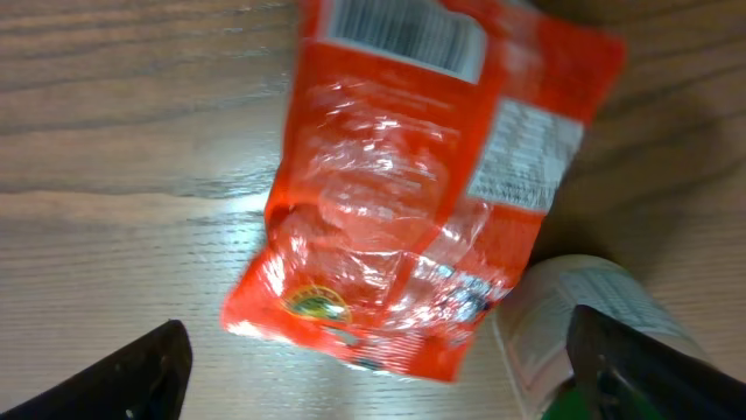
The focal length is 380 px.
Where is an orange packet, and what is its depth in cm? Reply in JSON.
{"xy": [451, 88], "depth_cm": 10.5}
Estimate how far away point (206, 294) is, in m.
0.19
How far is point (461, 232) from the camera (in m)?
0.12
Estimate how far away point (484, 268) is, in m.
0.13
